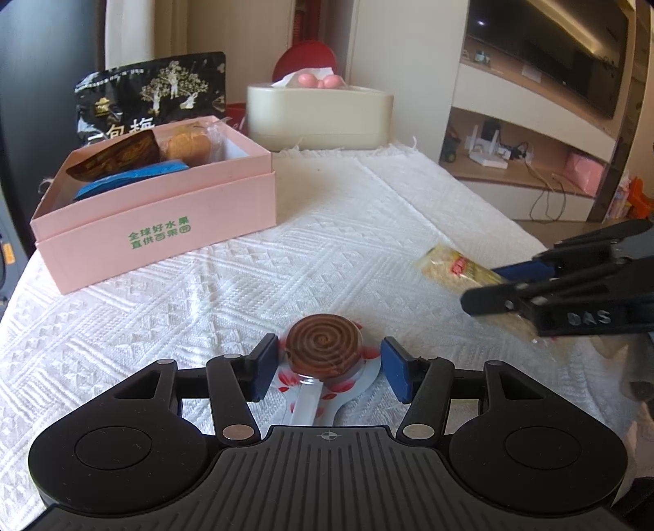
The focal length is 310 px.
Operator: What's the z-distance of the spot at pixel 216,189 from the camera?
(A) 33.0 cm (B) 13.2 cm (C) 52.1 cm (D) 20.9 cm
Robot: (D) 20.9 cm
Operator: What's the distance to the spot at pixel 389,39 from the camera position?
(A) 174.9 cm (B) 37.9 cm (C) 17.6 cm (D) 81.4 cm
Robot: (D) 81.4 cm
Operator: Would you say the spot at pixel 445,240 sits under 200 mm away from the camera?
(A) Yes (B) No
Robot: (B) No
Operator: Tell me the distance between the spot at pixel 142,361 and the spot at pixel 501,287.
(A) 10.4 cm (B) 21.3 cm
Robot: (B) 21.3 cm
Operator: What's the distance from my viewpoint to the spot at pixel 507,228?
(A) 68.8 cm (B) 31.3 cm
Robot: (B) 31.3 cm
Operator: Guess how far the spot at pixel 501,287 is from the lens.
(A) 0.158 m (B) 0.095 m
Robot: (A) 0.158 m
